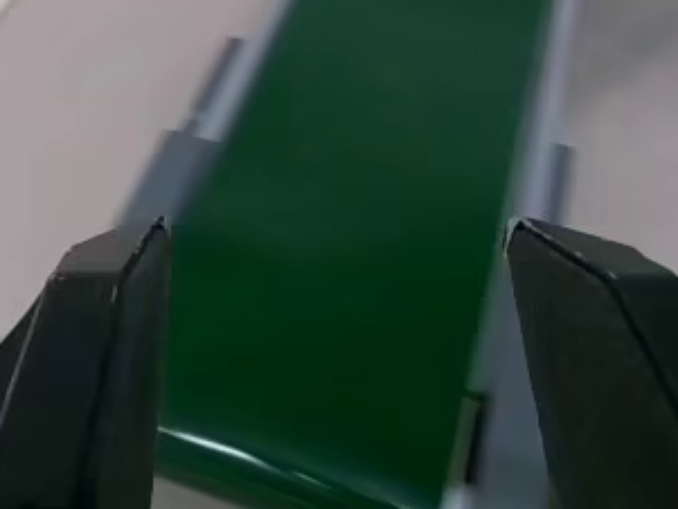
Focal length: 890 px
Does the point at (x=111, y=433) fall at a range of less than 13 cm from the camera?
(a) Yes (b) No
(a) Yes
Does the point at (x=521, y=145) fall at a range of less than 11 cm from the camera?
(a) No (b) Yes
(a) No
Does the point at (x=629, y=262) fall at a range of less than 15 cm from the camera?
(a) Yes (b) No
(a) Yes
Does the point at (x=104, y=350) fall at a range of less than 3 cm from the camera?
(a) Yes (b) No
(b) No
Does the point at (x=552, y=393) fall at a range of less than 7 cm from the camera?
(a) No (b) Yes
(a) No
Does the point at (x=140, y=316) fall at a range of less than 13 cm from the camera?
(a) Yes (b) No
(a) Yes
